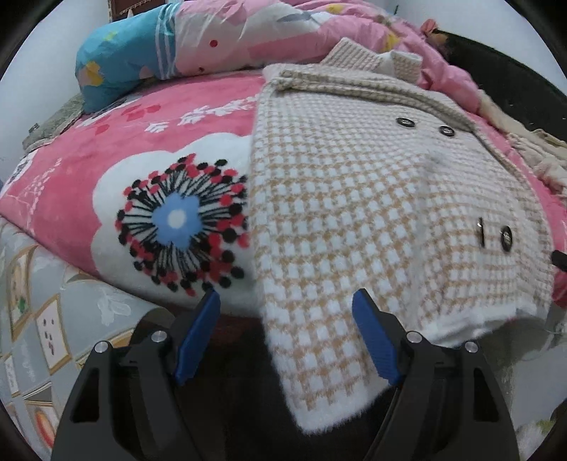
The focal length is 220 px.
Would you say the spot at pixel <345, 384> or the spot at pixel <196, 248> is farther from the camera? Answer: The spot at pixel <196, 248>.
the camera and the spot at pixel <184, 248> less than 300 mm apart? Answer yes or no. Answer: Yes.
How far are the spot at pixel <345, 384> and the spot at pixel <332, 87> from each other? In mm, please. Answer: 347 mm.
